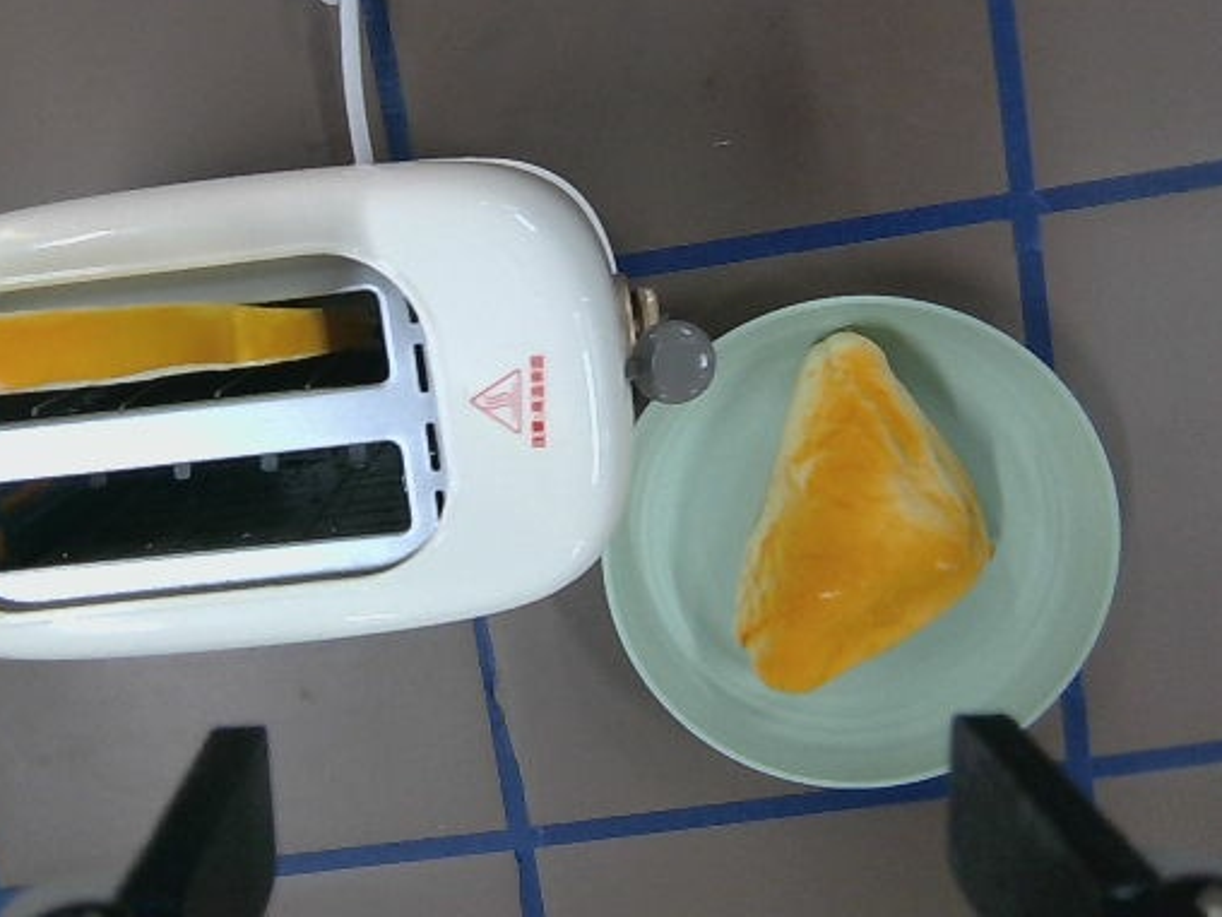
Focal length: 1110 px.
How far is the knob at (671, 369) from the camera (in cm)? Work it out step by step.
Real size ≈ 2.4 cm
Edge pixels: (671, 321), (671, 403)
Size in pixels = 403 - 321 = 82 px
Distance = focal length * real size / size in pixels = 1110 * 2.4 / 82 = 32.5 cm
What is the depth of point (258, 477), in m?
0.329
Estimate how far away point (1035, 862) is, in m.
0.121
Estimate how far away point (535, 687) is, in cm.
47.8
